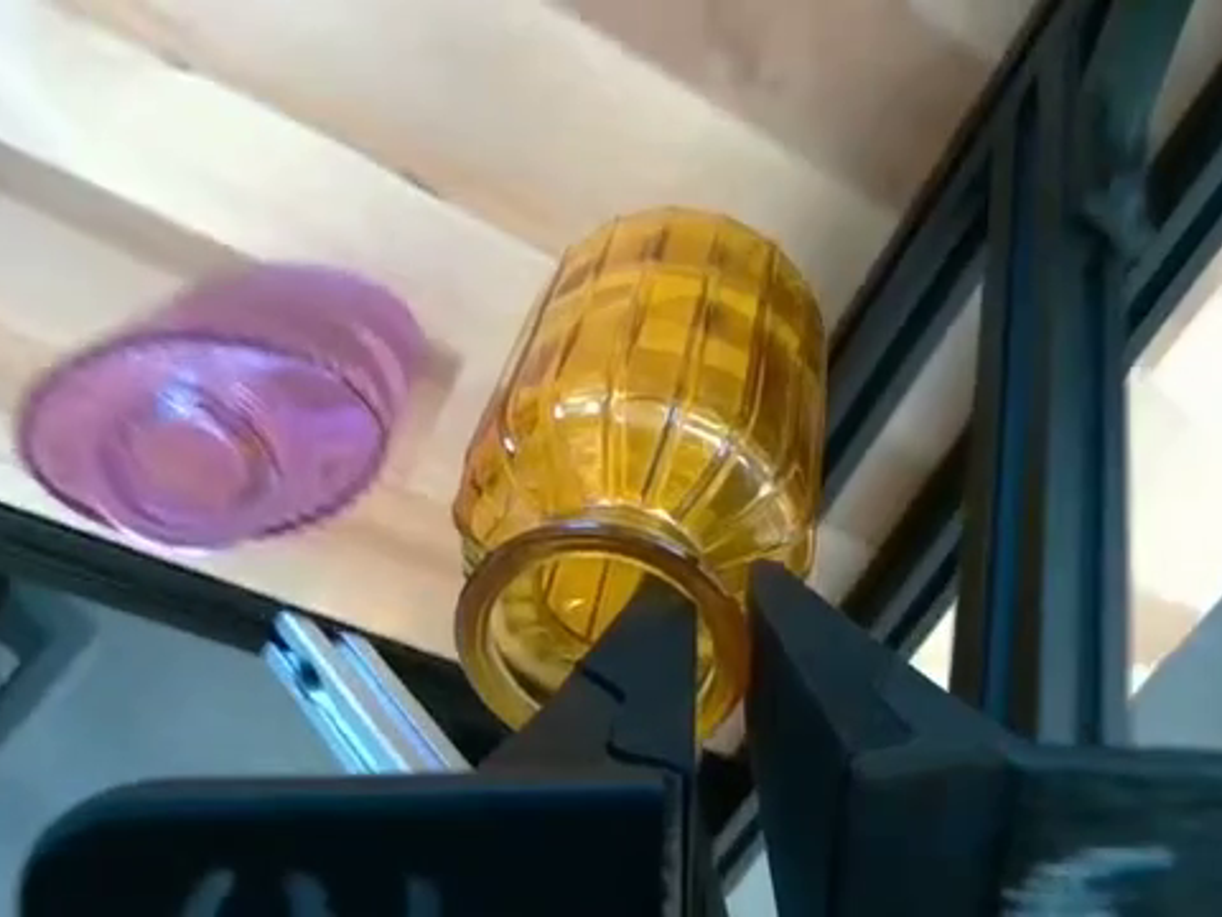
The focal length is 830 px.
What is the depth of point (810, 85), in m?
0.209
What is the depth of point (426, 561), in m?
0.253
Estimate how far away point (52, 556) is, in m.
0.237
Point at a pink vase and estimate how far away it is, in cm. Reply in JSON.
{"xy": [204, 431], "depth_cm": 15.7}
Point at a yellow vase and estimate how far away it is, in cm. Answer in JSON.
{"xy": [640, 472], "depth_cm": 10.8}
